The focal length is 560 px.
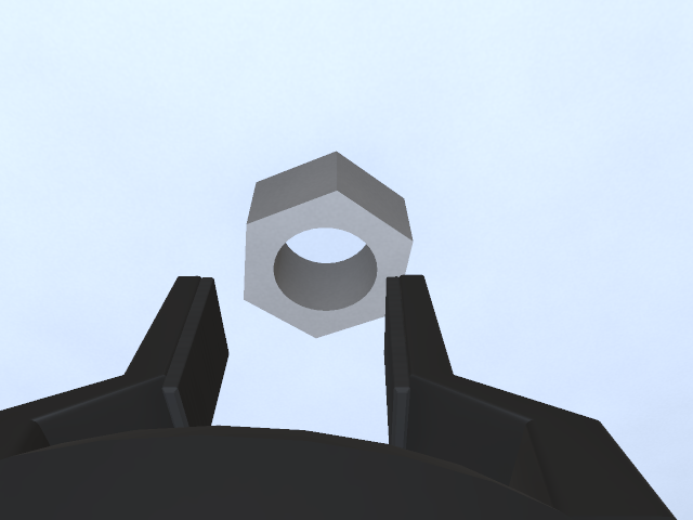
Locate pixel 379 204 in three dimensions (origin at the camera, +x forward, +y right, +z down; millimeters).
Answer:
(111, 7, -11)

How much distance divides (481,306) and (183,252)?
2.90 inches

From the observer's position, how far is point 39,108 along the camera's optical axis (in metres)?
0.109

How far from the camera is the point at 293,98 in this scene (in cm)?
10.9

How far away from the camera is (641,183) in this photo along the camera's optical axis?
12.2cm

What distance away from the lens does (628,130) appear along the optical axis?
0.375 ft

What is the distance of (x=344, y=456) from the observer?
3.5 cm

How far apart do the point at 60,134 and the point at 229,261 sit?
0.044m

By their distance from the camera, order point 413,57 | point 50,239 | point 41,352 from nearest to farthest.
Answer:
1. point 413,57
2. point 50,239
3. point 41,352

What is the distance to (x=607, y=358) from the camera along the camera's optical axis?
153 mm

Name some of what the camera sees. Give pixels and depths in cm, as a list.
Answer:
- nut (318, 284): 12.6 cm

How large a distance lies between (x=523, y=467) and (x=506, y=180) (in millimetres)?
67

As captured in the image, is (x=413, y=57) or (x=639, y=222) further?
(x=639, y=222)

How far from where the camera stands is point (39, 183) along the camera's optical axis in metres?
0.119

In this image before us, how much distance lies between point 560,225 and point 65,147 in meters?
0.108

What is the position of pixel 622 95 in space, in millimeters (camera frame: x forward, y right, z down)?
(110, 54, -32)

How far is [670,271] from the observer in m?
0.136

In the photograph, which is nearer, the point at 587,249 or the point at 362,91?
the point at 362,91
